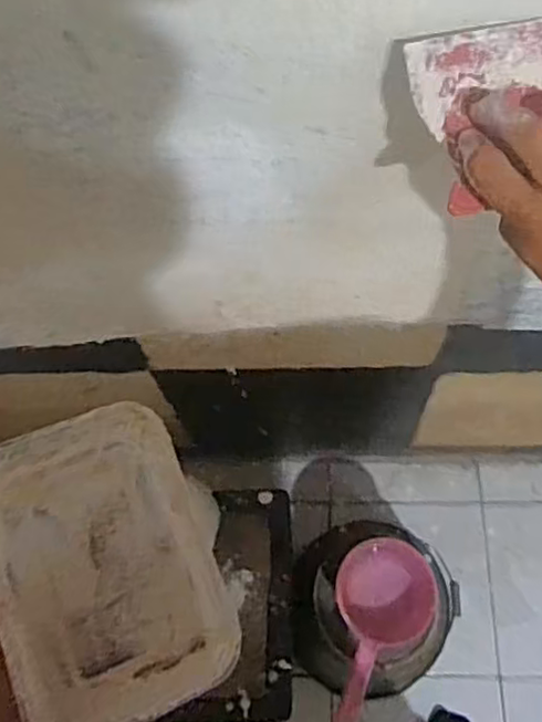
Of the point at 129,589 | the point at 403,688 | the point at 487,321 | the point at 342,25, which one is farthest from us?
the point at 403,688

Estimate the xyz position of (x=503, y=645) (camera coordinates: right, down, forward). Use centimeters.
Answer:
(41.7, 50.4, 133.3)

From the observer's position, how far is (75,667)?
0.444m

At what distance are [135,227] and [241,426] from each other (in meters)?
0.777

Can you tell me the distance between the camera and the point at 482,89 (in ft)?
1.354

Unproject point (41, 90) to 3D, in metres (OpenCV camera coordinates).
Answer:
(-0.158, -0.186, 0.489)

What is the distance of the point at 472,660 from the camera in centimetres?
132.0

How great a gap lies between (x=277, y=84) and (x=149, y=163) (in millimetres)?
139

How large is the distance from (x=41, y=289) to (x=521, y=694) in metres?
1.064

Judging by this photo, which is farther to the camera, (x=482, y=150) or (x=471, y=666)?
(x=471, y=666)

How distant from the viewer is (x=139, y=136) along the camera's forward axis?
53.1cm

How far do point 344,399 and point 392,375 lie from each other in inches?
4.13

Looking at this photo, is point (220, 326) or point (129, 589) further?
point (220, 326)

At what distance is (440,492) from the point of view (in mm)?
1430

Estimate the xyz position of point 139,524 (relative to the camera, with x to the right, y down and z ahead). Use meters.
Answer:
(-0.083, 0.104, 0.483)

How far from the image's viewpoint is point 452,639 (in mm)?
1339

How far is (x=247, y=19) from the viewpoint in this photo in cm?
42.3

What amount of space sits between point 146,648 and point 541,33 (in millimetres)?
439

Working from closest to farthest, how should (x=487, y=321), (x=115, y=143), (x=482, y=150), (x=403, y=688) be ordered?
(x=482, y=150) < (x=115, y=143) < (x=487, y=321) < (x=403, y=688)

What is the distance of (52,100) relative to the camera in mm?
497

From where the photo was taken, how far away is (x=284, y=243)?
695 mm

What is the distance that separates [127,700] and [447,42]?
16.92 inches

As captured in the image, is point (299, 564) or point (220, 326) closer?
point (220, 326)
